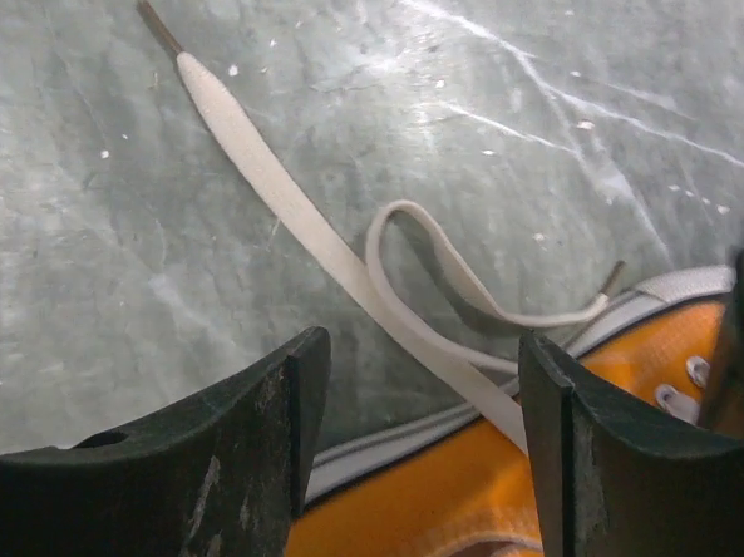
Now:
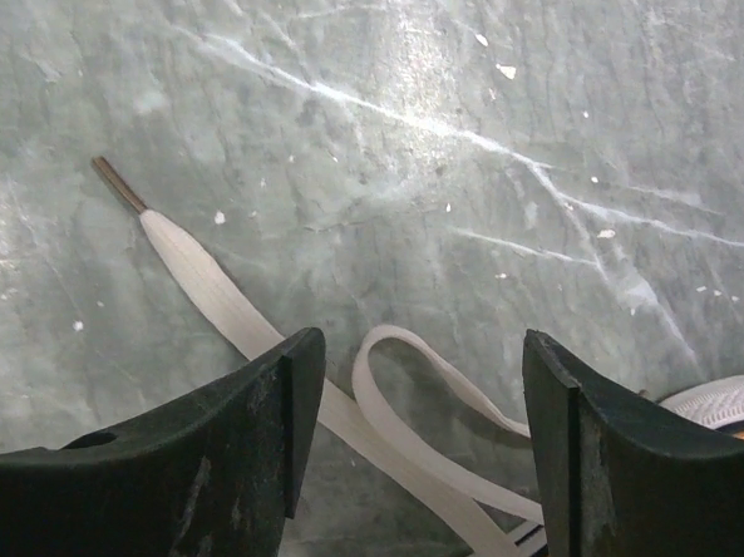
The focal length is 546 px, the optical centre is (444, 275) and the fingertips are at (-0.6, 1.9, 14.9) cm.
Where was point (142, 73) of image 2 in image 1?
out of view
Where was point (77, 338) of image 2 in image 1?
[103, 164]
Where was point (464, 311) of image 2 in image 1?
[452, 181]
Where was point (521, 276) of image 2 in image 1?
[505, 155]
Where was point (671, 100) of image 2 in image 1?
[649, 8]
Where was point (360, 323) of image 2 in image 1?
[357, 180]
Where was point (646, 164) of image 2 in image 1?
[624, 65]
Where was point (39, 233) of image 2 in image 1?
[72, 67]
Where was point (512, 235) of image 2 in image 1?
[498, 116]
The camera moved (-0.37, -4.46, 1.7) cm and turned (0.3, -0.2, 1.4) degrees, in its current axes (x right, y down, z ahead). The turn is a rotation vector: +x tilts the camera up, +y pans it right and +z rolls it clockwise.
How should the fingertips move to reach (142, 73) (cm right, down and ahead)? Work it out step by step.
In image 1: out of view, so can't triangulate
Depth by eye ~ 14.1 cm
Right of the camera = (x - centre x) * depth / focal length = (142 - 444) * 14.1 / 546 = -7.8 cm
Down from the camera = (y - centre y) * depth / focal length = (73 - 275) * 14.1 / 546 = -5.2 cm
From the fingertips = (right, down, depth) - fingertips = (-7.8, -5.2, 14.1) - (-0.6, 1.9, 14.9) = (-7.2, -7.1, -0.8) cm
Between the fingers? no
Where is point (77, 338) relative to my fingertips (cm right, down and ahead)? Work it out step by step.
In image 1: (103, 164)
Lens distortion: small
Without the rotation = (103, 164) rotated by (-0.3, 0.2, -1.4) degrees = (103, 176)
Disparity in y = 176 - 338 = -162 px
Pixels from centre = 176 - 275 = -99 px
Depth = (focal length * move down - pixels from centre * move ahead) / disparity = (546 * (-4.46) - (-99) * 1.7) / (-162) = (-2435.16 - (-168.3)) / (-162) = -2266.86 / (-162) = 14.0 cm
Right of the camera = (x - centre x) * depth / focal length = (77 - 444) * 14.0 / 546 = -9.4 cm
Down from the camera = (y - centre y) * depth / focal length = (338 - 275) * 14.0 / 546 = 1.6 cm
From the fingertips = (right, down, depth) - fingertips = (-9.4, 1.6, 14.0) - (-0.6, 1.9, 14.9) = (-8.8, -0.3, -0.9) cm
Between the fingers? no
